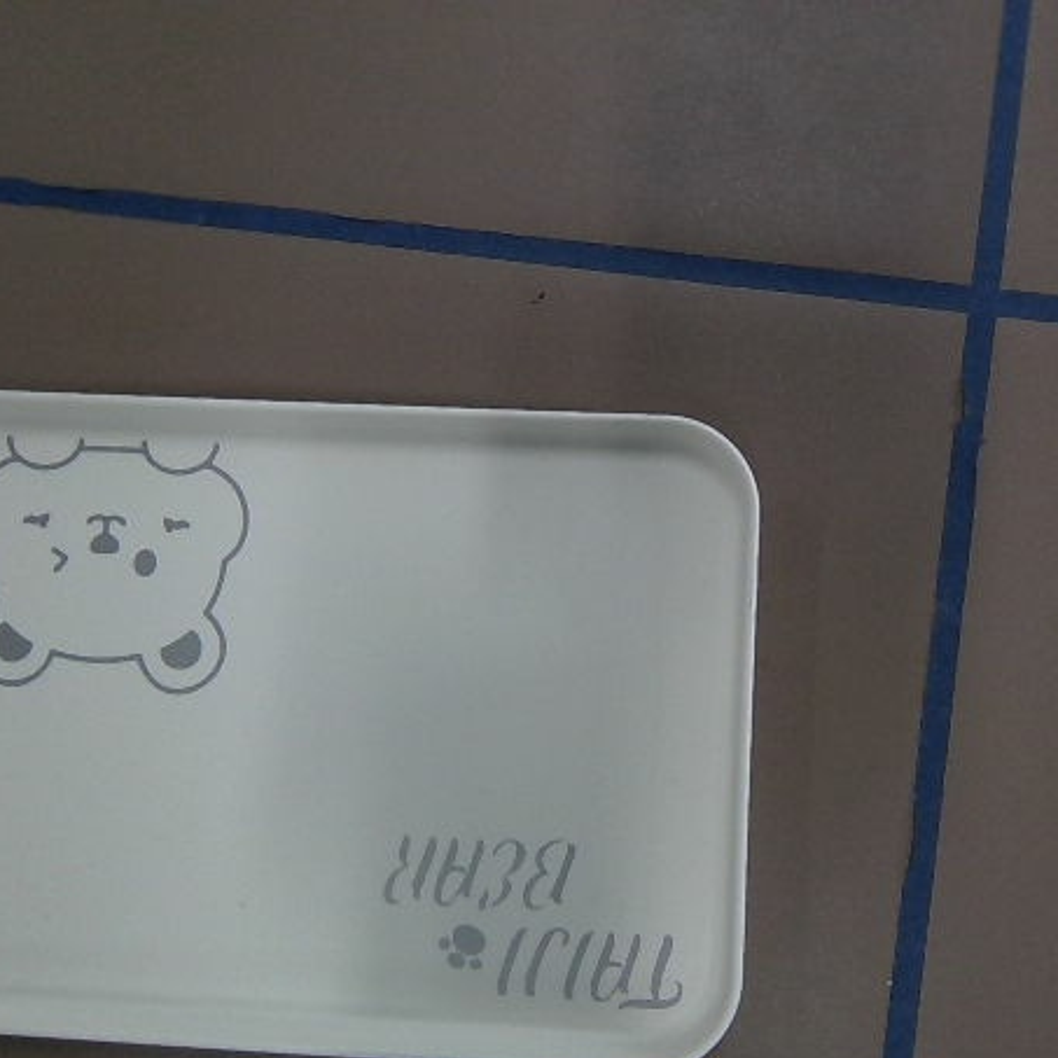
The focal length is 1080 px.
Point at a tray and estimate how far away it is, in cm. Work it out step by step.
Pixel: (328, 722)
Edges: (308, 1052), (332, 405)
Size in pixels = √((332 − 308)² + (1052 − 405)²) = 647 px
Physical size ≈ 22.5 cm
Depth = focal length × physical size ÷ size in pixels = 1080 × 22.5 ÷ 647 = 37.6 cm
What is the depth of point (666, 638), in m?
0.382
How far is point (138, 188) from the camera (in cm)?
40.4
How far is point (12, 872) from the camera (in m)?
0.382
